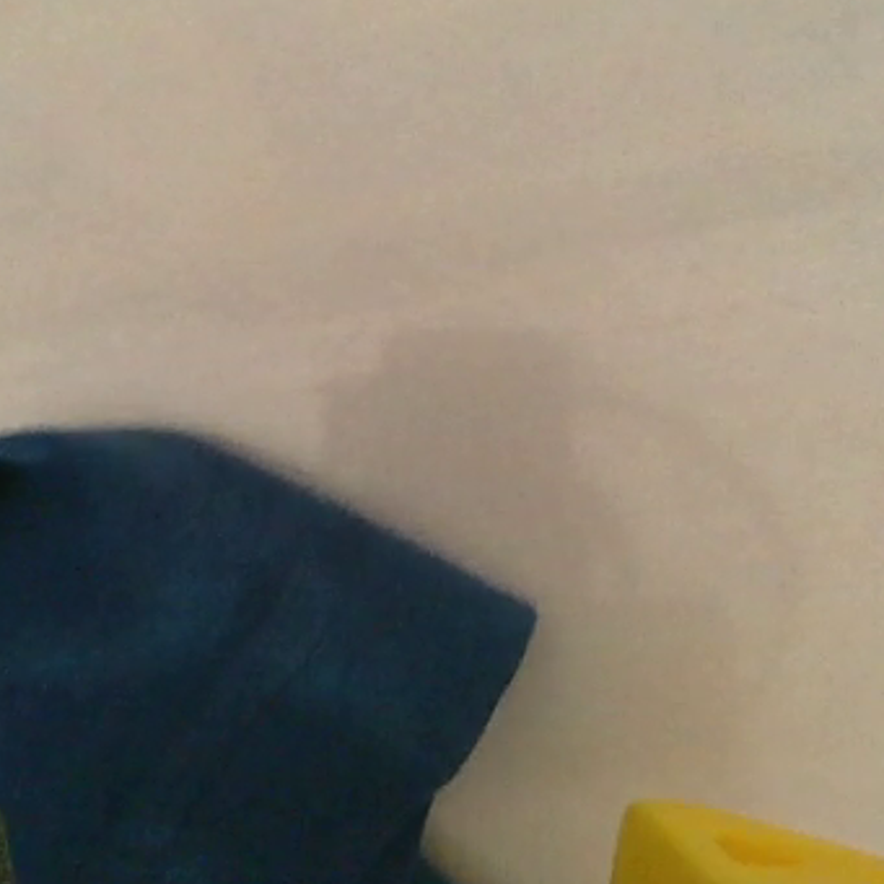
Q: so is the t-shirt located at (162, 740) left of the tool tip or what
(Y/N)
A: Y
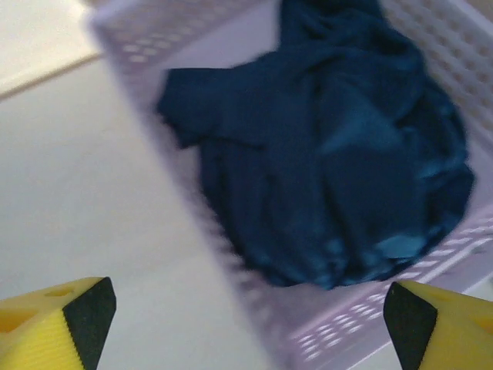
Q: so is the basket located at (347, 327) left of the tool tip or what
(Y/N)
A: N
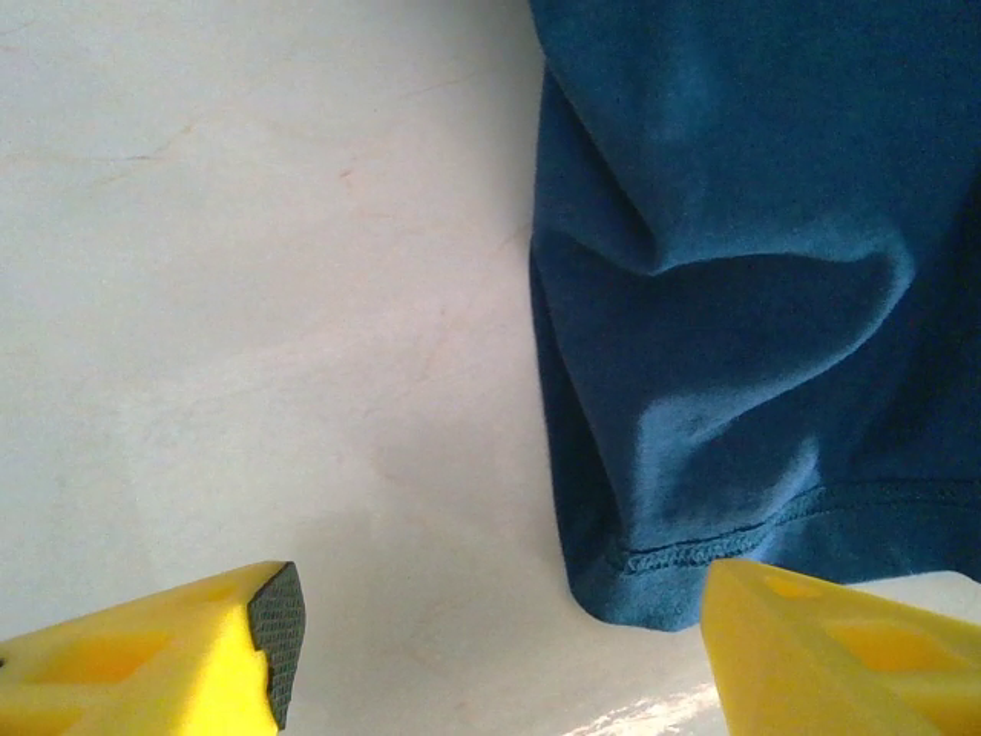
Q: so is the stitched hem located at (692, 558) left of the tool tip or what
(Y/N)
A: N
